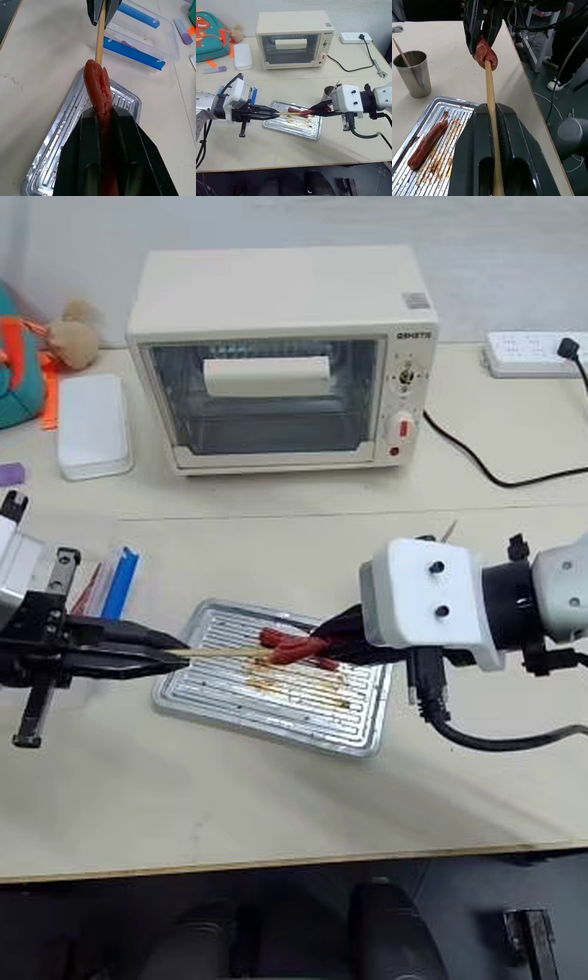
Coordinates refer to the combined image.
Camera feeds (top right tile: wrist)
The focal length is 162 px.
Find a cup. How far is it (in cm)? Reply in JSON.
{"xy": [415, 73], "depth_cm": 30.7}
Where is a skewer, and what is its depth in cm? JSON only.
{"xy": [488, 87], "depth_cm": 10.8}
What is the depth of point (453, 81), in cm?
39.3
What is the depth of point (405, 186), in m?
0.221
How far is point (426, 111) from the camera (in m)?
0.317
